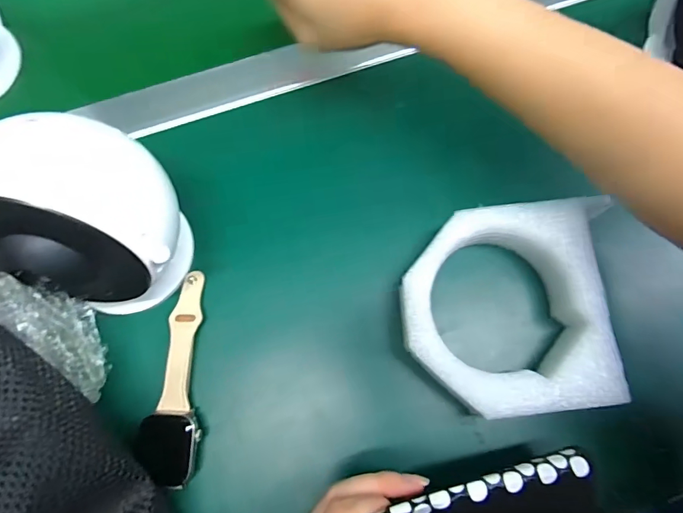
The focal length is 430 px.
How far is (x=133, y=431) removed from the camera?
0.252 metres

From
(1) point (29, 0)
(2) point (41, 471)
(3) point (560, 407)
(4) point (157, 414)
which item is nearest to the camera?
(2) point (41, 471)

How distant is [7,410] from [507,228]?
0.935ft

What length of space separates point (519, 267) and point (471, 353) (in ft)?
0.227

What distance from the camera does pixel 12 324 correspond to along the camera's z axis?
24.5 centimetres

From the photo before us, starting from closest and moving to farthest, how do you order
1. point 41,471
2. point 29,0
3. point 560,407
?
point 41,471 → point 560,407 → point 29,0

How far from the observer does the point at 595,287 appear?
248 mm

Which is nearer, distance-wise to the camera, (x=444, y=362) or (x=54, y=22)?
(x=444, y=362)

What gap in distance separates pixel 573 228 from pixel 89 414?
11.78 inches

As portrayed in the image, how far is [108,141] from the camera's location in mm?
220

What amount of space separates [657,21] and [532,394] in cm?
29.6

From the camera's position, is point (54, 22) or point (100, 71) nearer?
point (54, 22)

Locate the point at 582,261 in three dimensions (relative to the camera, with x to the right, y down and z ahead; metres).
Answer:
(0.145, 0.003, 0.252)

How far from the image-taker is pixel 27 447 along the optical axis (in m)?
0.210

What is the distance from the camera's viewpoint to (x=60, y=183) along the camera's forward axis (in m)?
0.194

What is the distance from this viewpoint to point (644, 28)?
32.7 cm

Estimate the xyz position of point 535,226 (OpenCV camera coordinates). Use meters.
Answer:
(0.120, -0.018, 0.259)

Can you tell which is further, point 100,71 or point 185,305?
point 100,71

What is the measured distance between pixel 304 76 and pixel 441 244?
0.197m

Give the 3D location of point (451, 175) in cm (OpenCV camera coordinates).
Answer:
(9.1, -6.6, 34.8)

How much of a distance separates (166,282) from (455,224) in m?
0.194

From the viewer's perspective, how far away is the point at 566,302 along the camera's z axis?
0.862 feet

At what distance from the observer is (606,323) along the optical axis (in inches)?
9.54
